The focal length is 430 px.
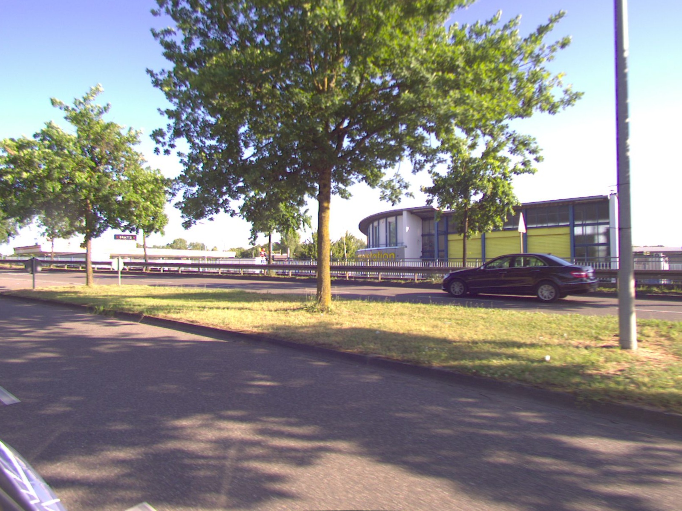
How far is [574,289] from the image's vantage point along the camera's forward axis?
39.2 ft

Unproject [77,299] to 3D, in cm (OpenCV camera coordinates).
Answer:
(-781, 128, 1287)

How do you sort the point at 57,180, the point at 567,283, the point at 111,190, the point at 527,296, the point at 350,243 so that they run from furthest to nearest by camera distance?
the point at 350,243, the point at 57,180, the point at 111,190, the point at 527,296, the point at 567,283

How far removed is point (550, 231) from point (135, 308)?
2755cm

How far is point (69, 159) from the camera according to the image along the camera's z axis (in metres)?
15.6

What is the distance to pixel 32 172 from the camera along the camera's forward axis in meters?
15.1

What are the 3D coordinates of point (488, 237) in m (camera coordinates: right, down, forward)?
(11.37, -1.33, 32.31)

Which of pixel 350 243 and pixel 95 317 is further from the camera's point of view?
pixel 350 243

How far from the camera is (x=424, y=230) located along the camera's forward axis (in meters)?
36.3

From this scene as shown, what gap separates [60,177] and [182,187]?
10171 mm

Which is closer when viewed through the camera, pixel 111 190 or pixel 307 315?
pixel 307 315

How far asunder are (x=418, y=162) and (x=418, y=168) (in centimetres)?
23

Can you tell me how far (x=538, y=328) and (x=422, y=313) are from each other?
2.43 m

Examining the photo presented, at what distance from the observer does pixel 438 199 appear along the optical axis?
19.6 metres

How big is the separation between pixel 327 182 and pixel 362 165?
886mm

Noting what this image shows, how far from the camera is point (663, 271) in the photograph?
1339cm

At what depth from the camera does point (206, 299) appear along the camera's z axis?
43.2ft

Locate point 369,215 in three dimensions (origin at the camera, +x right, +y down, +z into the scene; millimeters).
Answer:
(2541, -3405, 36990)

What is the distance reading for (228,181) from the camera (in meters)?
10.4

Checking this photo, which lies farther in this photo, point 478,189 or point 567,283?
point 478,189

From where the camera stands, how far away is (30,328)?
9.09m

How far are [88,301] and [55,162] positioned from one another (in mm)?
6453

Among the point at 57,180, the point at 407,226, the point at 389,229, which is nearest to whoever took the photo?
the point at 57,180
